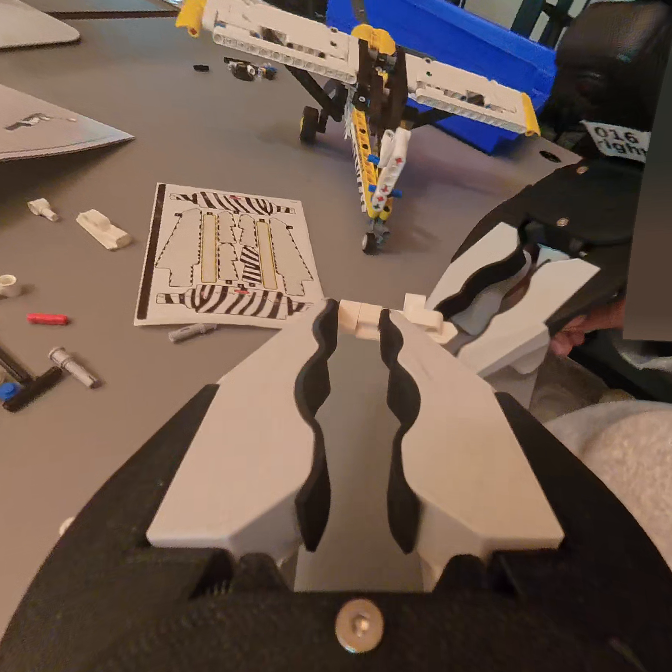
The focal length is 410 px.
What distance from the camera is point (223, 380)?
99mm

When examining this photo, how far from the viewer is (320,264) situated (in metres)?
0.291

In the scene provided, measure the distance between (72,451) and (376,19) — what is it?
563mm

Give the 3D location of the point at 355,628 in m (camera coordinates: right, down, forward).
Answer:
(0.003, 0.037, 0.051)

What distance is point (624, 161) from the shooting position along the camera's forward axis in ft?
0.707

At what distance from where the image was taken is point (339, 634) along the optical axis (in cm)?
4.8

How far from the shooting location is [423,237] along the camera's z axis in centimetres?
34.7

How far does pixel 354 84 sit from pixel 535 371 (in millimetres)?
280

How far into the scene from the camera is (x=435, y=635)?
4.7 centimetres

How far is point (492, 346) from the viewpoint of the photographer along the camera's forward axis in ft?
0.669

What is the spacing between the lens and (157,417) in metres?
0.188

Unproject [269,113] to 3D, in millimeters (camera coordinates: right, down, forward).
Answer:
(-66, -232, 438)

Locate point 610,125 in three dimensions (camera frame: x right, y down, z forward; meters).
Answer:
(0.135, -0.103, 0.191)

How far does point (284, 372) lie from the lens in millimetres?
101
